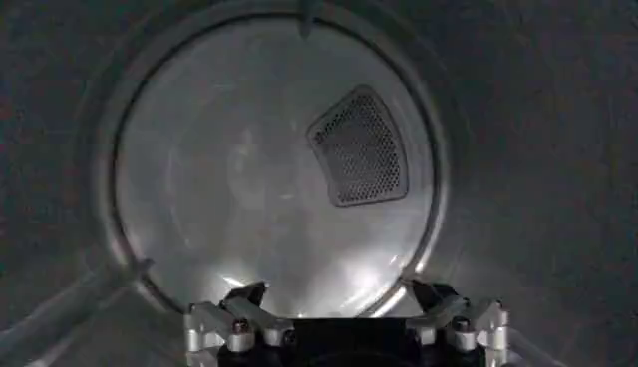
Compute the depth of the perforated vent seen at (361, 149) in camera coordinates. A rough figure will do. 58 cm
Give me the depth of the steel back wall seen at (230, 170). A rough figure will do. 59 cm
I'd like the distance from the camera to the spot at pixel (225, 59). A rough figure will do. 54 cm
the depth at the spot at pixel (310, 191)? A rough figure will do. 60 cm
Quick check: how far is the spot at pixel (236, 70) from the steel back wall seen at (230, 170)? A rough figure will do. 17 cm
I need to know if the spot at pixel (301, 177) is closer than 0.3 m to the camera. nope
